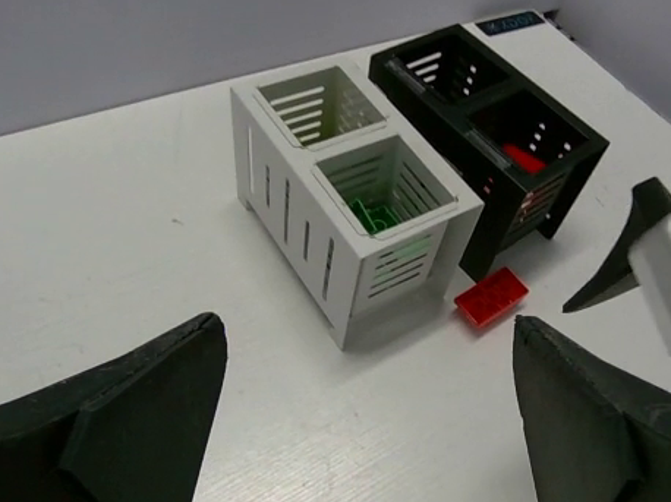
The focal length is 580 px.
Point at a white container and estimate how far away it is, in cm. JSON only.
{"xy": [325, 147], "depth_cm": 42.0}
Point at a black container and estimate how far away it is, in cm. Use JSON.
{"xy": [472, 125], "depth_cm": 45.7}
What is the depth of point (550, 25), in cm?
81.8
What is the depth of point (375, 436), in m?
0.435
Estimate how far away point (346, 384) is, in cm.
45.6
